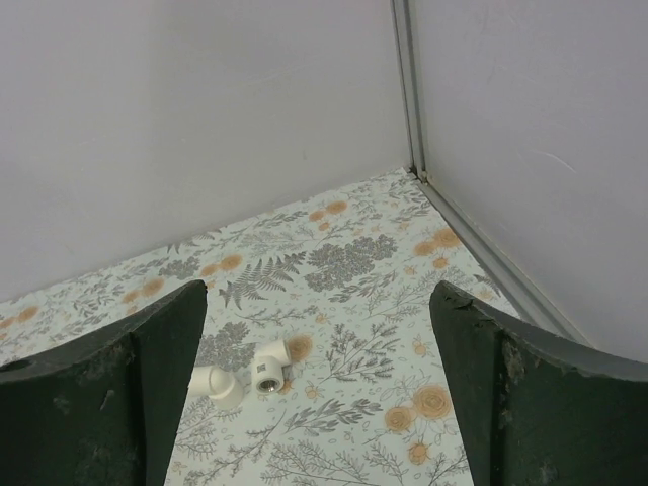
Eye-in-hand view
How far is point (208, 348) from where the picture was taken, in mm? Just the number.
559
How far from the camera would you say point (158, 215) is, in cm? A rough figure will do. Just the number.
76
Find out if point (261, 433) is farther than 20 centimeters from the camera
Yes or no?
Yes
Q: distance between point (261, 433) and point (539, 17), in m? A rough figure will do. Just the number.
0.51
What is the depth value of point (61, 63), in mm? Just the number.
579
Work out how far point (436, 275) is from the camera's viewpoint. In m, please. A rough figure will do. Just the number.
0.55
